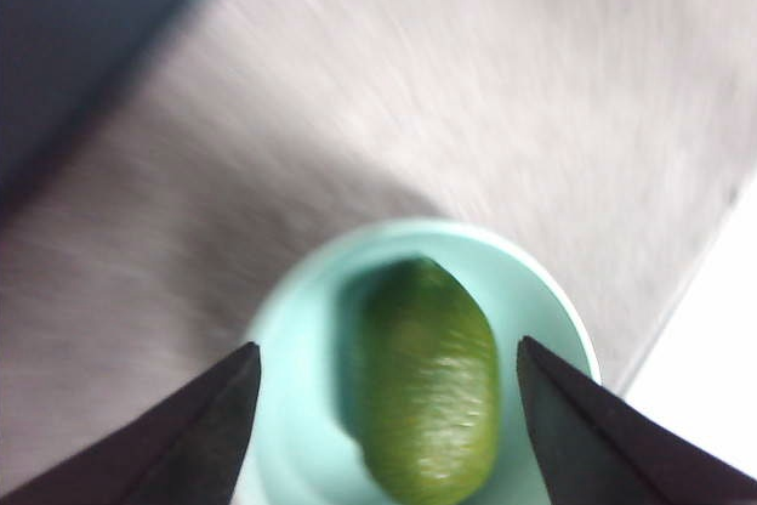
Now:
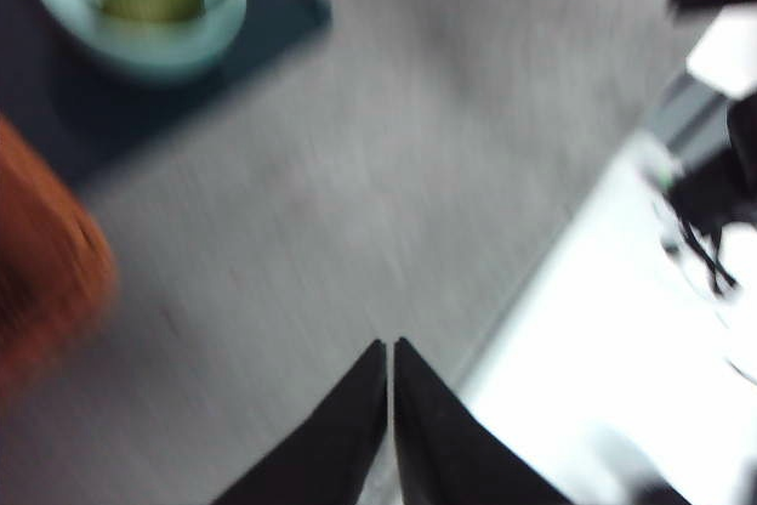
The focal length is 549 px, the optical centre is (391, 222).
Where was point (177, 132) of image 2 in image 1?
[31, 184]
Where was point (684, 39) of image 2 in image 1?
out of view
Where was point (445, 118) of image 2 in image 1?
[525, 50]
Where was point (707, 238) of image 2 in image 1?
out of view
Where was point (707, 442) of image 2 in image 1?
out of view
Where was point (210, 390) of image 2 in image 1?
out of view
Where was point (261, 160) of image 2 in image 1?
[193, 209]
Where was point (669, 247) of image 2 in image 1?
out of view
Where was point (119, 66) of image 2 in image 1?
out of view
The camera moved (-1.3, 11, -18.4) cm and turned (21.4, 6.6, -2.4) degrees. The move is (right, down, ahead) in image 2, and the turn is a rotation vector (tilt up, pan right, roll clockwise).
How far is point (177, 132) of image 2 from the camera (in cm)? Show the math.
Same point in image 1: (31, 184)
Lens distortion: small
With the camera's turn undone = (31, 184) rotated by (-21.4, -6.6, 2.4) degrees = (-88, 382)
Parallax in x = -88 - 177 = -265 px
Pixels from centre = -88 - 391 = -479 px
Depth = (focal length * move right - pixels from centre * move ahead) / parallax = (549 * (-1.3) - (-479) * (-18.4)) / (-265) = (-713.7 - 8813.6) / (-265) = -9527.3 / (-265) = 36.0 cm
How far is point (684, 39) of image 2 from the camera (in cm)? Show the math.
Same point in image 1: out of view, so can't triangulate
Estimated depth ~ 66.3 cm
